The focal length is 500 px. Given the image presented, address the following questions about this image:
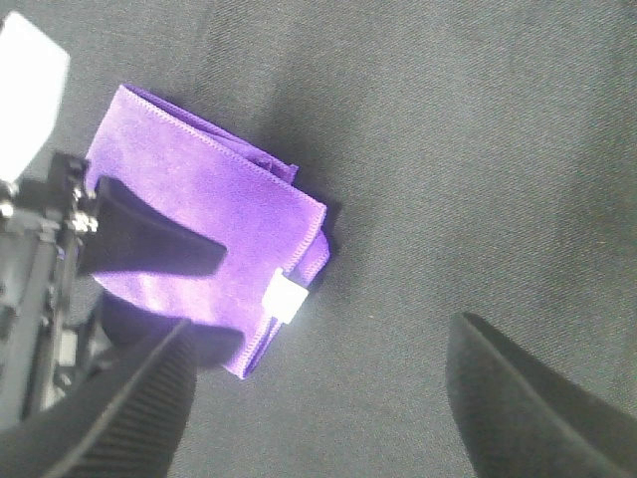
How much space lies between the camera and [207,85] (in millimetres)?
358

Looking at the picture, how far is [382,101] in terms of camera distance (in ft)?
1.097

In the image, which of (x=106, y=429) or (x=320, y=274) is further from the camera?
(x=320, y=274)

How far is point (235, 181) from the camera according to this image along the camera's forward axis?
13.12 inches

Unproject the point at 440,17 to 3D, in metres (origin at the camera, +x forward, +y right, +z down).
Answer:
(0.326, 0.079, -0.133)

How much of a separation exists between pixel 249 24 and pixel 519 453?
1.084 ft

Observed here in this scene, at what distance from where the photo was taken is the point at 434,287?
0.325 meters

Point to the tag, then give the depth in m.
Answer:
(288, 296), 0.332 m

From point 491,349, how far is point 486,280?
0.233 metres

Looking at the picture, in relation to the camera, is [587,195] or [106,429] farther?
[587,195]

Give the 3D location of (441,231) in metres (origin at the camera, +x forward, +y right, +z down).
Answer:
(0.324, 0.080, 0.006)

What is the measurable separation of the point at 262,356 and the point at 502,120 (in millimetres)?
224

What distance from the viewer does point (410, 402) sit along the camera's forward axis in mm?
325

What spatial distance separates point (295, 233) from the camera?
0.329 m

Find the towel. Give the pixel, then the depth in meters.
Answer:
[200, 218], 0.341 meters

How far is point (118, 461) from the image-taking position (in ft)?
0.258

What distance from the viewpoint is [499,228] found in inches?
12.50

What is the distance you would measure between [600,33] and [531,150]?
8.0cm
